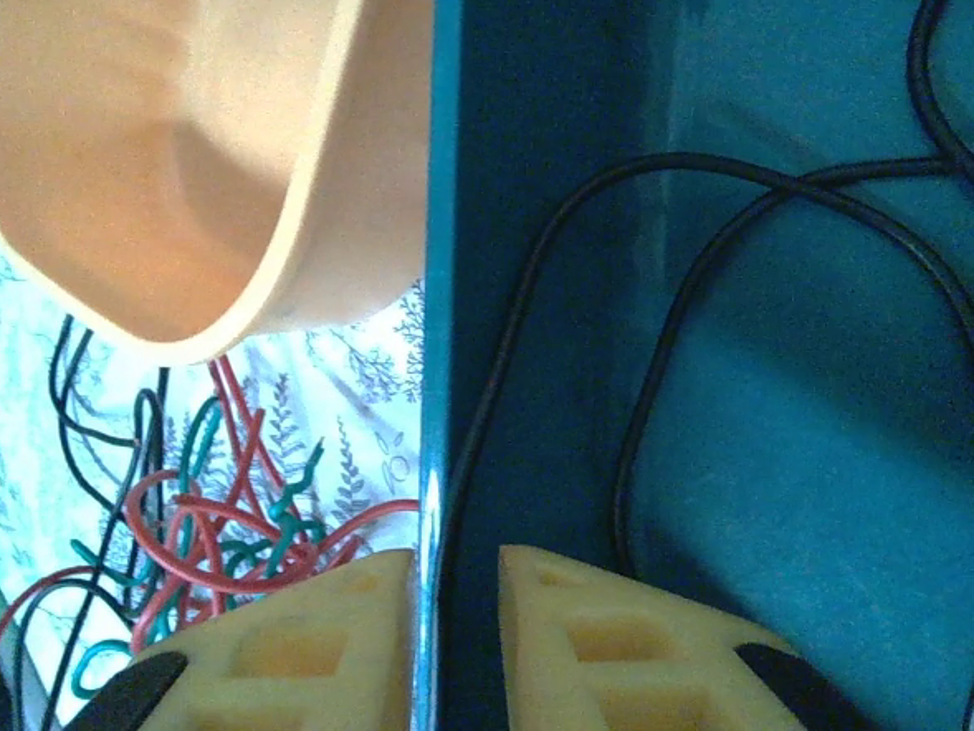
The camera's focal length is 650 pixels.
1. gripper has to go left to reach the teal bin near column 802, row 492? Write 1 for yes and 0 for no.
0
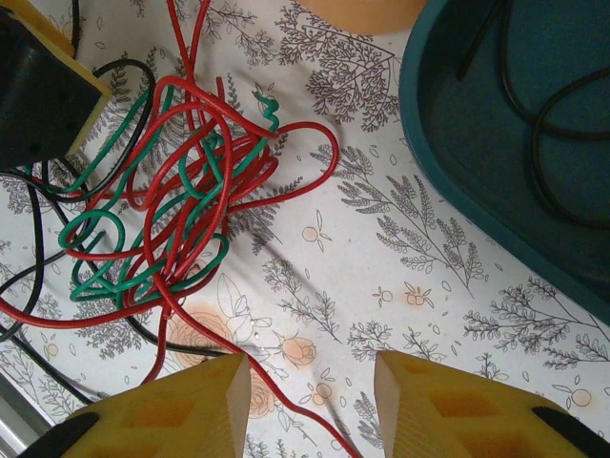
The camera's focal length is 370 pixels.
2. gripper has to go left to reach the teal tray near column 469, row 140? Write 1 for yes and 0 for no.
0
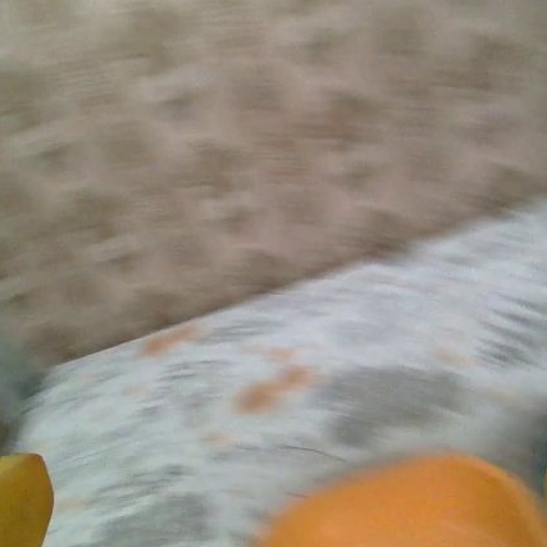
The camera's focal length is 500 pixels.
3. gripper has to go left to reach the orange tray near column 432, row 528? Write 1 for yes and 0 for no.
0
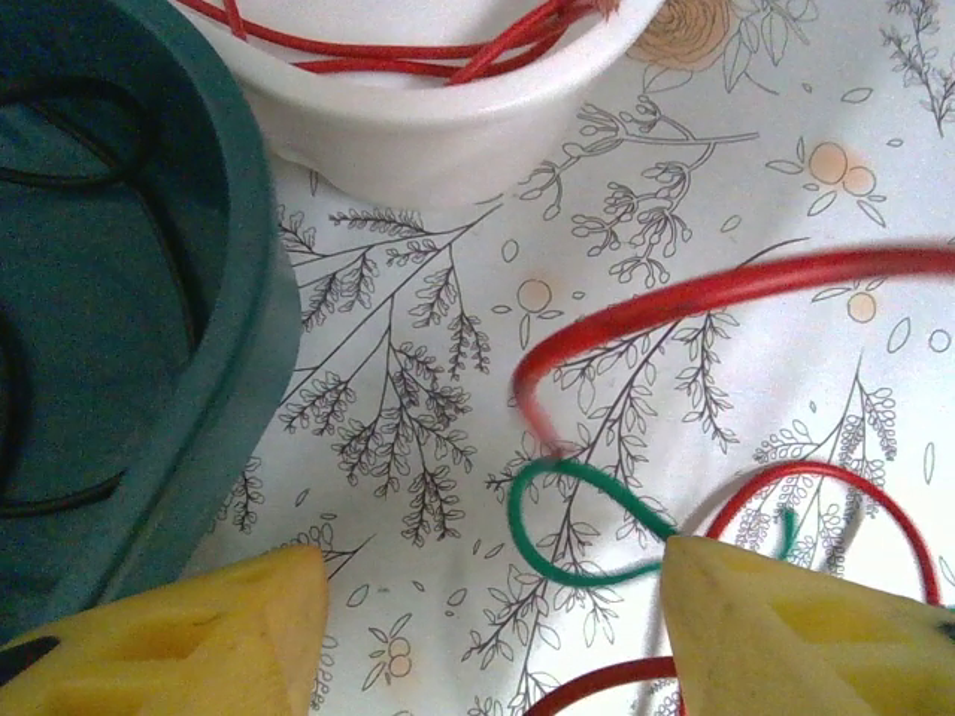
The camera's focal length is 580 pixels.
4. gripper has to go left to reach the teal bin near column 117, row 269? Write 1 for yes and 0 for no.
1
